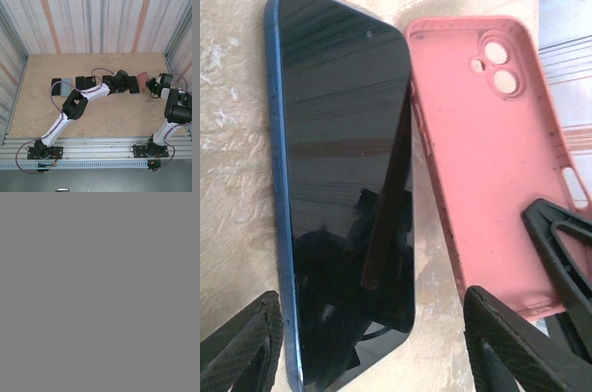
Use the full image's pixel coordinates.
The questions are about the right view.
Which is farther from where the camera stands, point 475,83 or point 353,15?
point 475,83

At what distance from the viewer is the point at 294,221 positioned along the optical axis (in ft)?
0.342

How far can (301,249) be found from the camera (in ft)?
0.351

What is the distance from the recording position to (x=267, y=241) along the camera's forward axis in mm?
104

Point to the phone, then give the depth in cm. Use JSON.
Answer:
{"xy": [342, 188], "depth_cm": 12.1}

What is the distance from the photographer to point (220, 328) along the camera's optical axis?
68mm

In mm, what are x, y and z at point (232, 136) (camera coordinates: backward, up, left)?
(-94, 18, 51)

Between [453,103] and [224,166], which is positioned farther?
[453,103]

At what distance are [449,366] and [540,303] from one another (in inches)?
3.54

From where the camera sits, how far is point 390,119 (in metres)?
0.142

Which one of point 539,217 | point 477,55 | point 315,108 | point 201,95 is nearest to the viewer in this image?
point 201,95

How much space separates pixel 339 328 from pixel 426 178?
0.308 feet

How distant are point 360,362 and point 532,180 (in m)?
0.120

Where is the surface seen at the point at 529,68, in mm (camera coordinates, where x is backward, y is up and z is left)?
(-183, 71, -74)

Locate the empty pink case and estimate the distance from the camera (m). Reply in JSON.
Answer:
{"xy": [501, 156], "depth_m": 0.168}

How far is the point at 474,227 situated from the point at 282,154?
0.095 meters

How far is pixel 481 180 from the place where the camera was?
16.1 cm

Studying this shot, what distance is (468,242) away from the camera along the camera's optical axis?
15.1 centimetres

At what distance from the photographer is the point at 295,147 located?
0.104m
